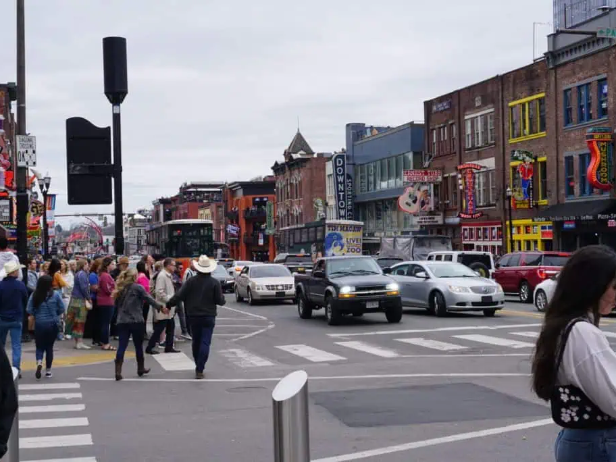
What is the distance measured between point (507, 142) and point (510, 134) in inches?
18.4

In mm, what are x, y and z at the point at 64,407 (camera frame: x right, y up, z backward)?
(-3017, -2189, -11673)

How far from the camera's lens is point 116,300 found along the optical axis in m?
15.1

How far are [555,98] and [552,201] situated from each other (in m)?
5.18

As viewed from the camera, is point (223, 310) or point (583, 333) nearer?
point (583, 333)

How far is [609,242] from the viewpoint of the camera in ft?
141

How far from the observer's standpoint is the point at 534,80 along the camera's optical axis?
49.7 metres

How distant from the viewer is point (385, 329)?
2222 cm

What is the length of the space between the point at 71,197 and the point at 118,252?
2.07 m

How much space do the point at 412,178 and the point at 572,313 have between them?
183 ft

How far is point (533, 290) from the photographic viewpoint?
31548 mm

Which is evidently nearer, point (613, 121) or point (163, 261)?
point (163, 261)

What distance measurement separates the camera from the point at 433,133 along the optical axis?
2415 inches

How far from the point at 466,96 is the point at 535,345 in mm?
54236

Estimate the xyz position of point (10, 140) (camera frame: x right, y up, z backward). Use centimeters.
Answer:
(-2290, 699, -7251)

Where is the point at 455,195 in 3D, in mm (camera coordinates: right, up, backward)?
(9194, 2209, -58739)

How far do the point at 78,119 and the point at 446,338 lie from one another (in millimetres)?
10786

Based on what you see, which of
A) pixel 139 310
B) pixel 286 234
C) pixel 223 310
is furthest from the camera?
pixel 286 234

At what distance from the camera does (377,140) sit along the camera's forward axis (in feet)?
228

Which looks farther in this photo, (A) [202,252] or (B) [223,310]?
(A) [202,252]

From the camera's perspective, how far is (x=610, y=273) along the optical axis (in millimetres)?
4061

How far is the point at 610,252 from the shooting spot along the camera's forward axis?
4.16 metres

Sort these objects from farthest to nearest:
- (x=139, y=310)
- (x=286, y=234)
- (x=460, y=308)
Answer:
(x=286, y=234) > (x=460, y=308) > (x=139, y=310)
